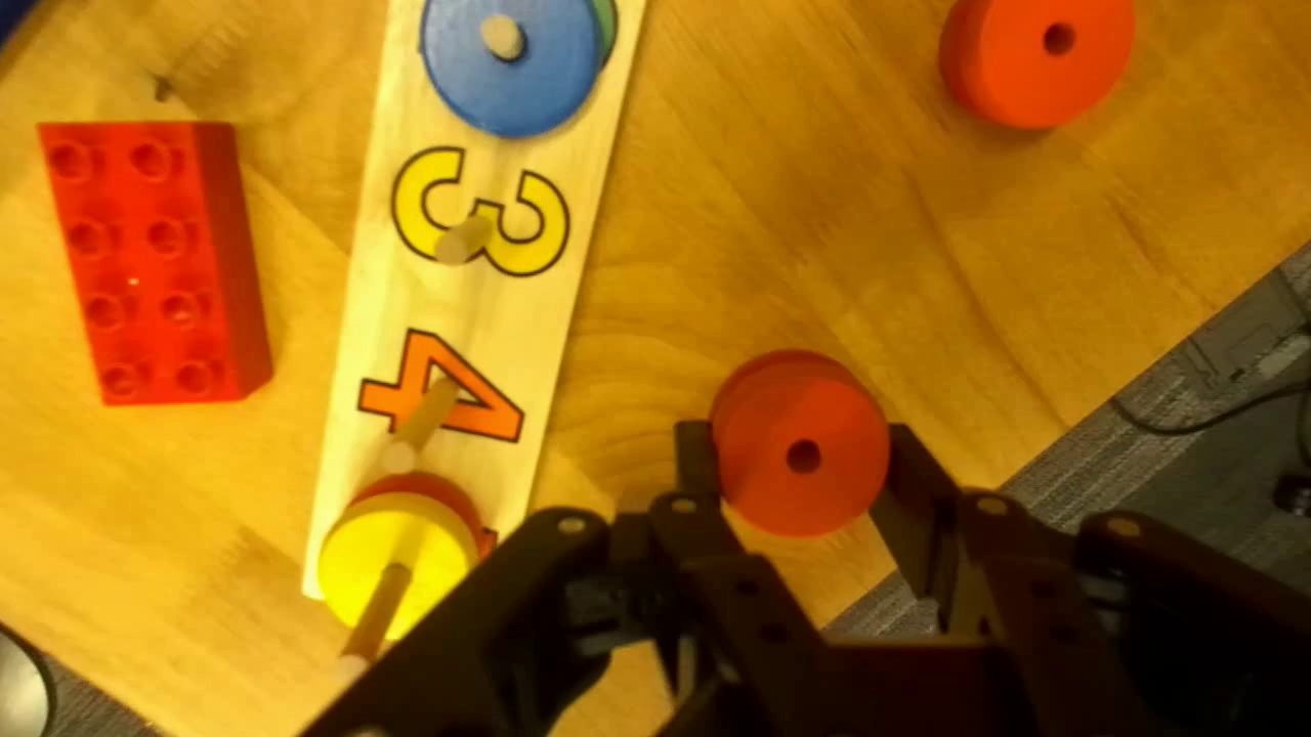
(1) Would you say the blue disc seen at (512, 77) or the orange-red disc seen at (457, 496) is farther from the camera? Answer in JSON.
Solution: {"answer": "orange-red disc"}
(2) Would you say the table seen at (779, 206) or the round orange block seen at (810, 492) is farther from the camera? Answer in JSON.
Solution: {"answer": "table"}
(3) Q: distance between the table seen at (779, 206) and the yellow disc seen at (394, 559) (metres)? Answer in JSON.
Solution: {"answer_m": 0.129}
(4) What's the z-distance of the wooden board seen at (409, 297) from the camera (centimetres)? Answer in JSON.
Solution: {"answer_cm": 18.0}
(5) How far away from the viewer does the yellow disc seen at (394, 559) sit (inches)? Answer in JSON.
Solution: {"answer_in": 7.1}
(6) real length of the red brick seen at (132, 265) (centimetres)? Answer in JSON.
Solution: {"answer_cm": 6.3}
